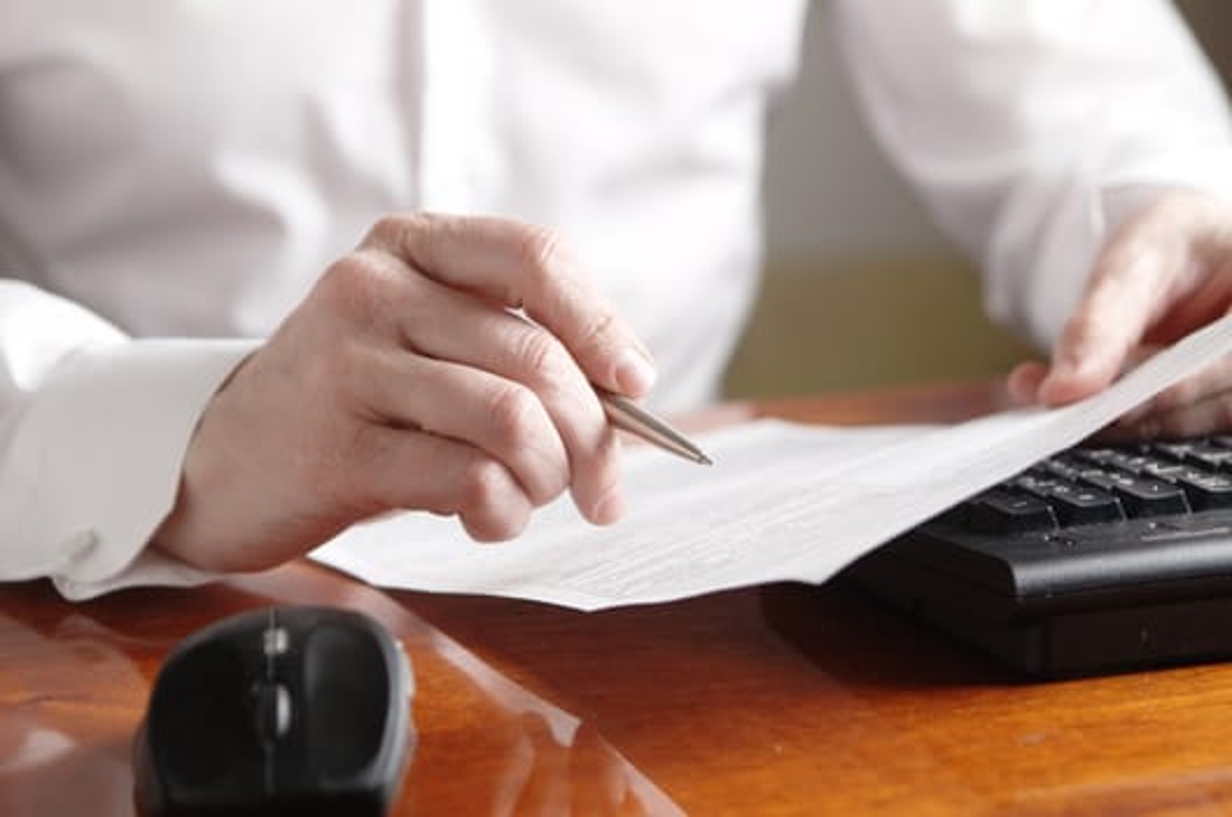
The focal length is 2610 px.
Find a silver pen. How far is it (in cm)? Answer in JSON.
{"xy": [649, 428], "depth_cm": 68.0}
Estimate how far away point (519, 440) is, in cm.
67.8
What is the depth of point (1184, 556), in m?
0.647
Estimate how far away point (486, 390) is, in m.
0.684
